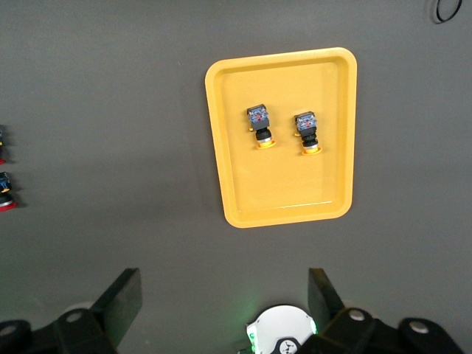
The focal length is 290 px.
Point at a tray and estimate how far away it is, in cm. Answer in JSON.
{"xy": [277, 184], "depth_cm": 60.1}
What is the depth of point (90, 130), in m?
0.553
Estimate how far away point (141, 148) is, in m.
0.569
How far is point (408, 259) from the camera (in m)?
0.682
